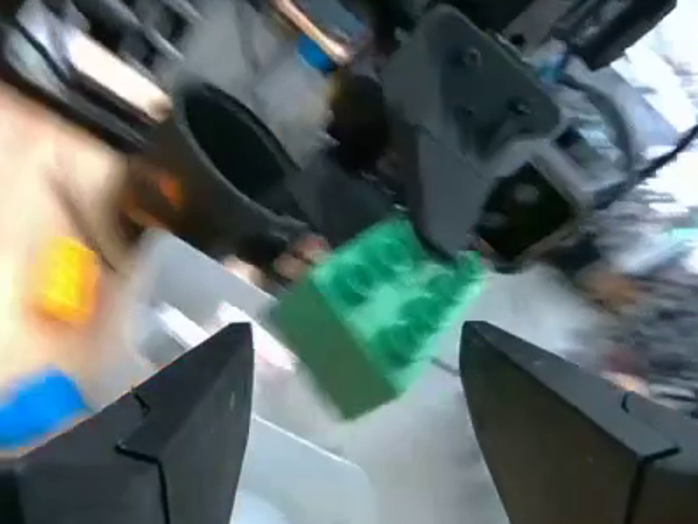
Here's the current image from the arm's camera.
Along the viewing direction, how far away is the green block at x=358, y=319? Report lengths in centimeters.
12.2 centimeters.
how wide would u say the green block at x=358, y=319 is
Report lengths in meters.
0.031 meters.
